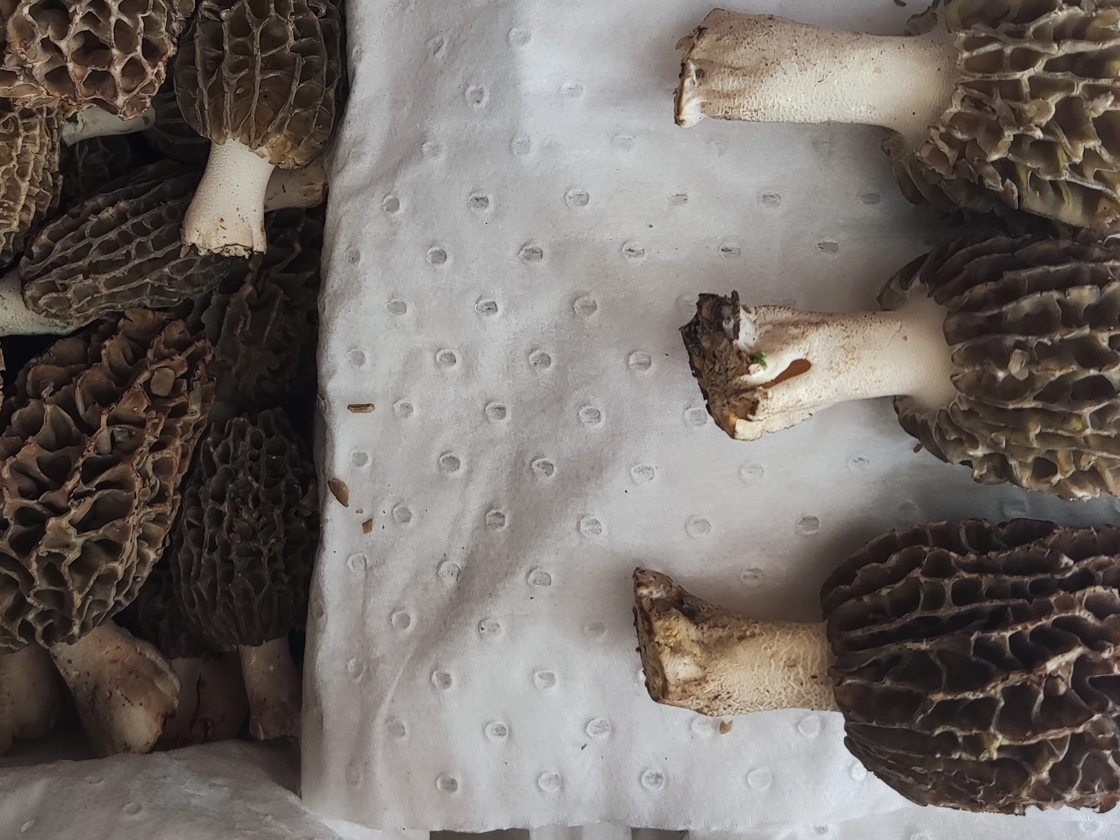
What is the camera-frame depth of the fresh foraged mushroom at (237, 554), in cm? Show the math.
Edge pixels: (282, 410), (251, 732)
Real span across the line of sight ≈ 7.5 cm
Apparent span = √((282 − 251)² + (732 − 410)²) = 323 px
Focal length ≈ 1530 px
Distance from the camera = focal length × real span / apparent span = 1530 × 7.5 / 323 = 35.5 cm
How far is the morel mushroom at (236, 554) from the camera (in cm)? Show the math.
Edge pixels: (283, 412), (252, 734)
Real span across the line of sight ≈ 7.5 cm
Apparent span = √((283 − 252)² + (734 − 412)²) = 323 px
Distance from the camera = focal length × real span / apparent span = 1530 × 7.5 / 323 = 35.5 cm
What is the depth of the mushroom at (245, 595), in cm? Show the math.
Edge pixels: (282, 412), (251, 734)
Real span across the line of sight ≈ 7.5 cm
Apparent span = √((282 − 251)² + (734 − 412)²) = 323 px
Distance from the camera = focal length × real span / apparent span = 1530 × 7.5 / 323 = 35.5 cm
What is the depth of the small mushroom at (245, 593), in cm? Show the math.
Edge pixels: (284, 413), (253, 736)
Real span across the line of sight ≈ 7.5 cm
Apparent span = √((284 − 253)² + (736 − 413)²) = 324 px
Distance from the camera = focal length × real span / apparent span = 1530 × 7.5 / 324 = 35.4 cm
